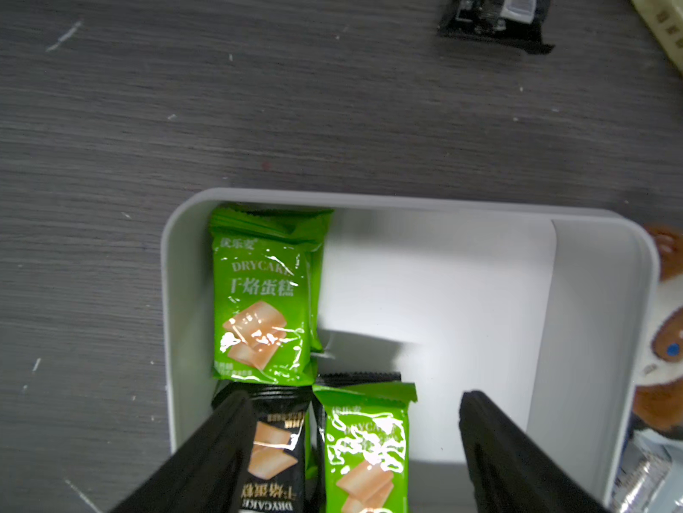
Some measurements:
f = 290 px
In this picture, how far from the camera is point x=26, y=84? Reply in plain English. Measured from the camera, point x=26, y=84 is 14.6 centimetres away.
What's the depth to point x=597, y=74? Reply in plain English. The z-distance from the camera to point x=597, y=74 is 14.4 centimetres.
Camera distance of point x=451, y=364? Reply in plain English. Point x=451, y=364 has a depth from the camera of 17.0 centimetres.
